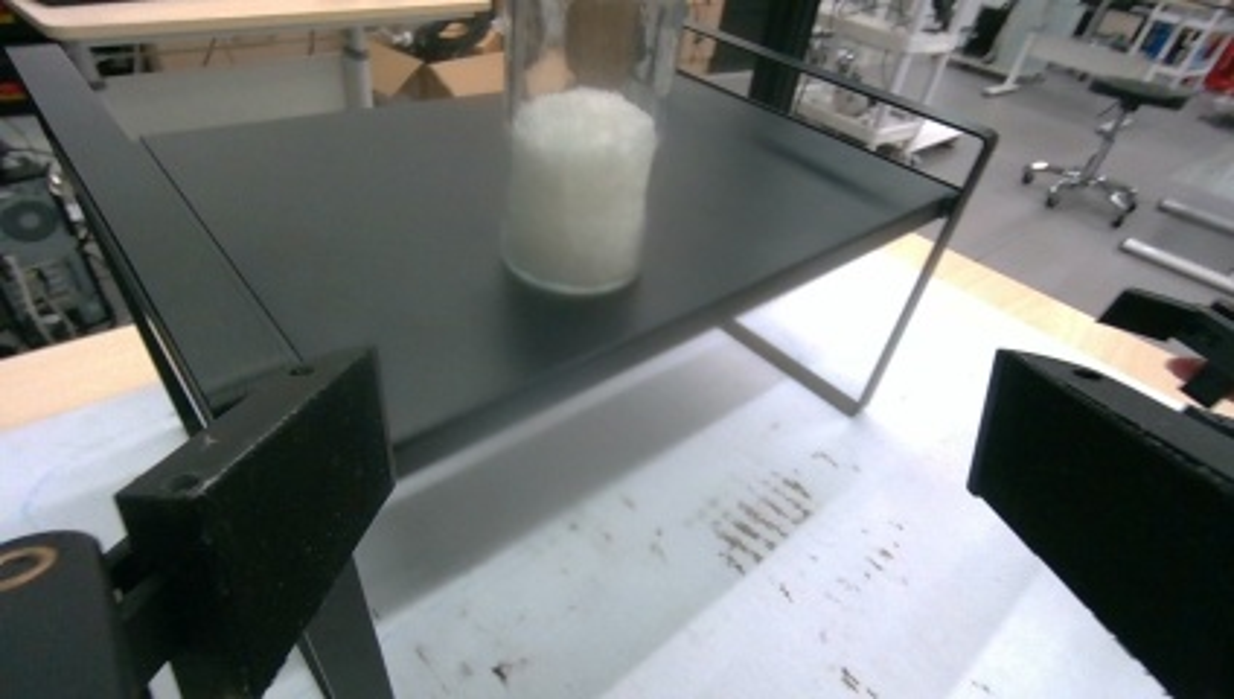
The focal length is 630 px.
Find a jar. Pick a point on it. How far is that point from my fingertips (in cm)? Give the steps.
Where the fingertips would meet: pixel (671, 392), depth ≈ 11.4 cm
Jar: pixel (589, 48), depth ≈ 15.4 cm
Forward = object depth - fingertip depth = 15.4 - 11.4 = 4.0 cm
Right of the fingertips ≈ -1.7 cm
Down from the fingertips ≈ -8.1 cm
Total distance = sqrt(forward^2 + right^2 + down^2) = sqrt(4.0^2 + (-1.7)^2 + (-8.1)^2) = 9.2 cm
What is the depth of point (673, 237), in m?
0.23
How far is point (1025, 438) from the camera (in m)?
0.09
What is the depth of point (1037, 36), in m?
3.85
